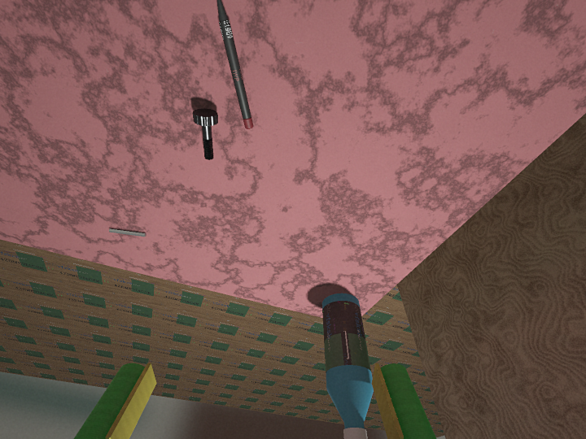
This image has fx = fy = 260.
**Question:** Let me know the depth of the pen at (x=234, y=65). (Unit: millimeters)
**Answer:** 236

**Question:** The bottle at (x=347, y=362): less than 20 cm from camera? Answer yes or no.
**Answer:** No

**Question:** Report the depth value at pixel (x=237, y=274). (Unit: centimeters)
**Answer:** 44.6

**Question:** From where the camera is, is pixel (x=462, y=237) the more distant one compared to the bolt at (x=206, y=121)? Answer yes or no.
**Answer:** Yes

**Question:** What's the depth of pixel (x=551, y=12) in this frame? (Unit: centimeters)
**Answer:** 21.1

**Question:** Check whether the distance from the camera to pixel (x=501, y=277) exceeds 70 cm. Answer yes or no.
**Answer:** No

